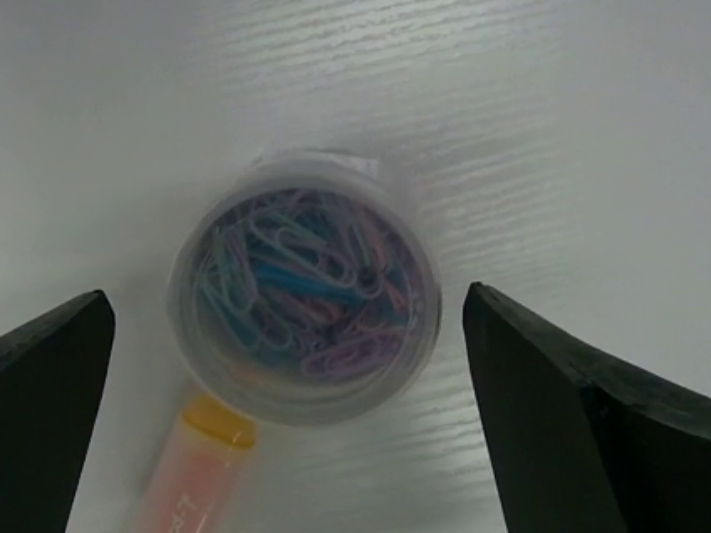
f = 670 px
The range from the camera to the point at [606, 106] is 19 cm.
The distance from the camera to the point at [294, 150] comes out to 19 cm.
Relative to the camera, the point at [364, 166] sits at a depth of 19 cm.
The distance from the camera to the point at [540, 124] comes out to 19 cm.
